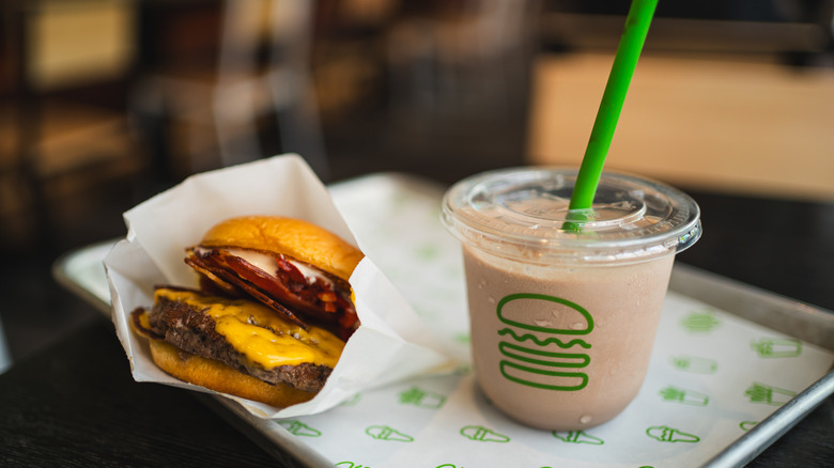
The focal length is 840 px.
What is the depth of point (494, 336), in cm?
34.1
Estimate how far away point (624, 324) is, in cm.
32.5
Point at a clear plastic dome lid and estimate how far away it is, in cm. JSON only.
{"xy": [567, 232], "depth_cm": 31.6}
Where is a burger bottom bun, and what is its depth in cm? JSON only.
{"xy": [221, 377], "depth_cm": 32.9}
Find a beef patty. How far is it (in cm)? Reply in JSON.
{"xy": [220, 349], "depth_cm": 32.2}
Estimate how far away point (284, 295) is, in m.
0.334
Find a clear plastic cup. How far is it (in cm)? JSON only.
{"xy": [565, 287], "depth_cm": 31.5}
